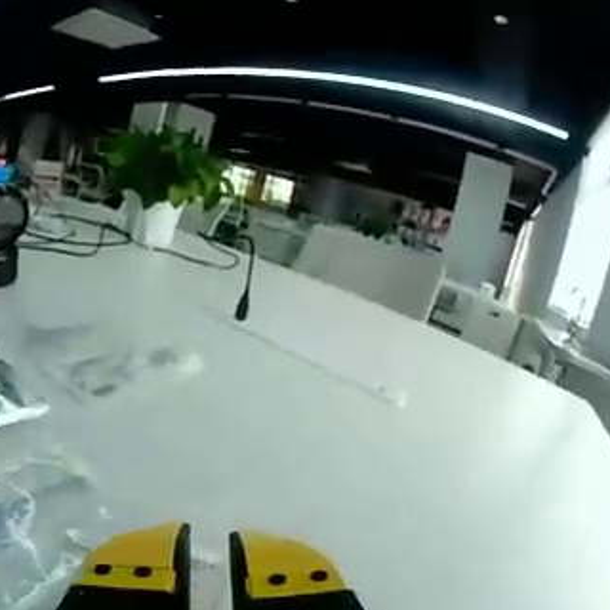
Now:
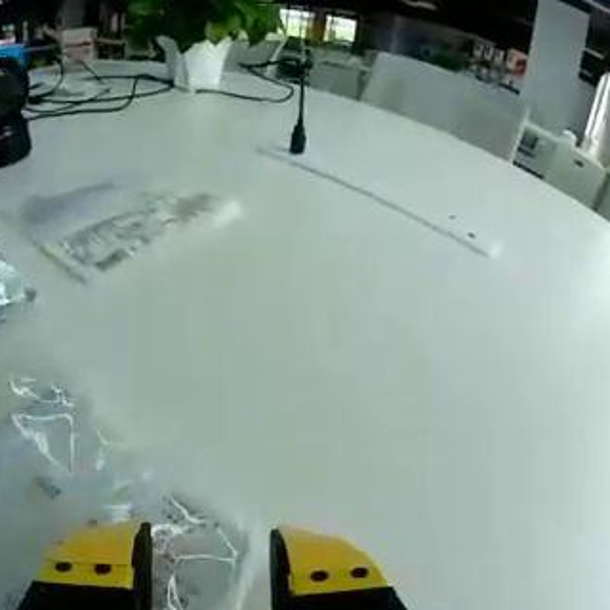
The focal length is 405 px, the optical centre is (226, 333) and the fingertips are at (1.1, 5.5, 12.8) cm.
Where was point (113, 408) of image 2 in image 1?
[111, 504]
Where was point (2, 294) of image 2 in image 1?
[19, 400]
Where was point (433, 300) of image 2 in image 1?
[352, 438]
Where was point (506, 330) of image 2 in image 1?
[411, 458]
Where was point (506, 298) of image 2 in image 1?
[412, 436]
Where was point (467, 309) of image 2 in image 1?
[380, 445]
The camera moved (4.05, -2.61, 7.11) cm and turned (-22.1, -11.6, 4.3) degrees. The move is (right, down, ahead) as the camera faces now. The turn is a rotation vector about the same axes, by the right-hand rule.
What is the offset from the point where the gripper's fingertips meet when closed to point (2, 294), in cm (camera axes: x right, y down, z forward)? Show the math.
Same point in image 1: (19, 400)
Lens distortion: significant, but it mostly cancels in the depth
Corrected for the turn = (19, 400) rotated by (22.1, 11.6, -4.3) degrees = (113, 254)
Shift in x = 113 - 2 = 111 px
Pixels from centre = 113 - 226 = -113 px
Depth = (focal length * move right - pixels from centre * move ahead) / shift = (405 * 4.05 - (-113) * 7.11) / 111 = (1640.25 - (-803.43)) / 111 = 2443.68 / 111 = 22.0 cm
Right of the camera ~ -13.7 cm
Down from the camera ~ -2.4 cm
From the fingertips = (right, down, depth) - fingertips = (-13.7, -2.4, 22.0) - (1.1, 5.5, 12.8) = (-14.8, -7.9, 9.2) cm
Between the fingers? no
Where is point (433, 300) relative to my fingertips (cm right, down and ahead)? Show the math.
Same point in image 1: (352, 438)
Lens distortion: too large to triangulate
Depth ~ 25.5 cm
Right of the camera ~ 14.4 cm
Down from the camera ~ -2.3 cm
From the fingertips = (right, down, depth) - fingertips = (14.4, -2.3, 25.5) - (1.1, 5.5, 12.8) = (13.3, -7.8, 12.7) cm
Between the fingers? no
